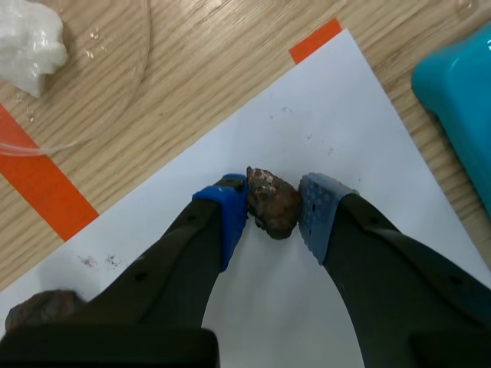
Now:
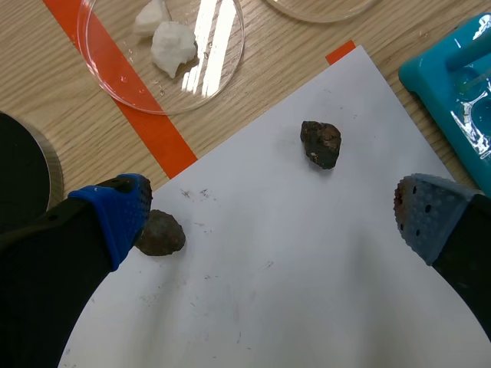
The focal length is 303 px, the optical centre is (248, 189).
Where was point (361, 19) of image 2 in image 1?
out of view
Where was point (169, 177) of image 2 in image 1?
[63, 239]
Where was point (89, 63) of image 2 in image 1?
out of view
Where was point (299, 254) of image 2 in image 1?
[246, 333]
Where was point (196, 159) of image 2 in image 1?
[97, 214]
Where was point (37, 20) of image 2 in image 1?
out of view
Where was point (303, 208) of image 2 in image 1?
[251, 278]
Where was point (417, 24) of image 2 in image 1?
out of view
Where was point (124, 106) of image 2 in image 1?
out of view
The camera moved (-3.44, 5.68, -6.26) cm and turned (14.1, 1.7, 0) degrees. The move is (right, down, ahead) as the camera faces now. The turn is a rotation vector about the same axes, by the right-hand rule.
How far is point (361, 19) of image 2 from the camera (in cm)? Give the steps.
In image 1: out of view, so can't triangulate
Estimated depth ≈ 17.9 cm
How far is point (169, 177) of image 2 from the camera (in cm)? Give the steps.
In image 1: (63, 239)
Lens distortion: small
With the camera's turn undone = (63, 239) rotated by (-14.1, -1.7, 0) degrees = (36, 322)
Parallax in y = 322 - 177 = 145 px
Pixels from centre = 322 - 189 = 133 px
Depth = (focal length * move down - pixels from centre * move ahead) / parallax = (303 * 5.68 - 133 * (-6.26)) / 145 = (1721.04 - (-832.58)) / 145 = 2553.62 / 145 = 17.6 cm
